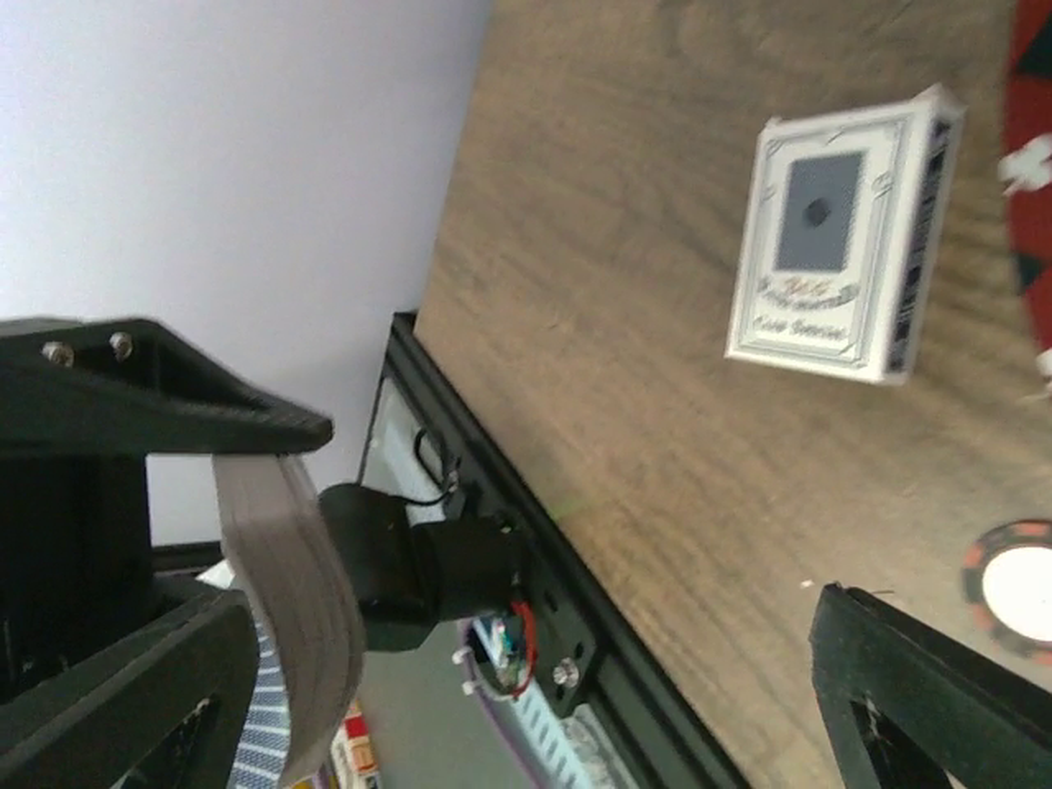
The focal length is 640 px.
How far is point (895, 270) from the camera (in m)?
0.20
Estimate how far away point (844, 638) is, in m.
0.09
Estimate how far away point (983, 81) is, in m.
0.20
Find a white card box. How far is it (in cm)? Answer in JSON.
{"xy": [848, 196], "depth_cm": 21.4}
